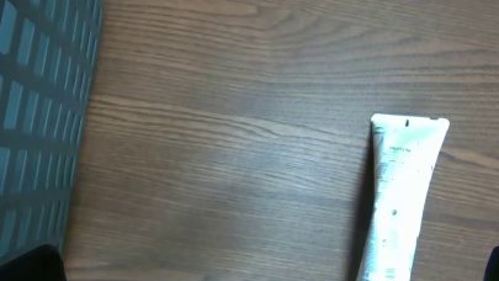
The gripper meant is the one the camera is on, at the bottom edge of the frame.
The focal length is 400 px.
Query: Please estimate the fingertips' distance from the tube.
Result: 33.6 centimetres
